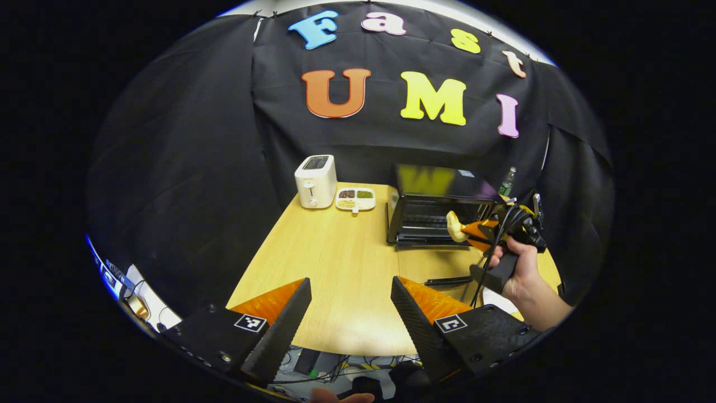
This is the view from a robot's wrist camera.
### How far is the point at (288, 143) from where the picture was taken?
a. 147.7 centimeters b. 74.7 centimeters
b

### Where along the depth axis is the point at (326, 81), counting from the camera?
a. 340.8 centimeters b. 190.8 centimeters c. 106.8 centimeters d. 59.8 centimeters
d

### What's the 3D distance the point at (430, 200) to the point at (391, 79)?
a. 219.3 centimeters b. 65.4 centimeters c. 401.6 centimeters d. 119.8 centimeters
b

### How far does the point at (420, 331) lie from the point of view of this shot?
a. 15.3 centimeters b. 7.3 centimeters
b

